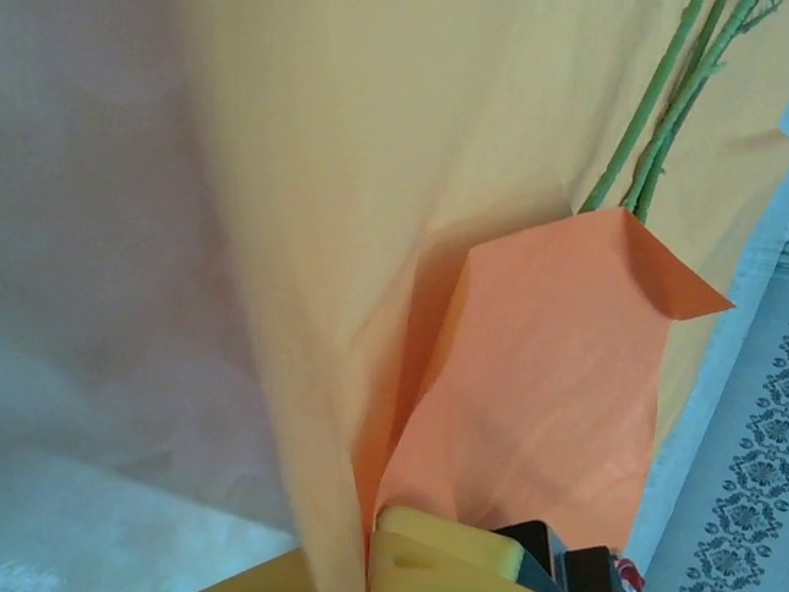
Needed: the hand-frame displacement taking the fingertips to the stem at <665, 68>. -> 13.0 cm right, 7.5 cm up, 21.0 cm forward
Needed: the hand-frame displacement taking the fingertips to the paper at <391, 136>. -> 0.5 cm right, 5.8 cm up, 7.9 cm forward
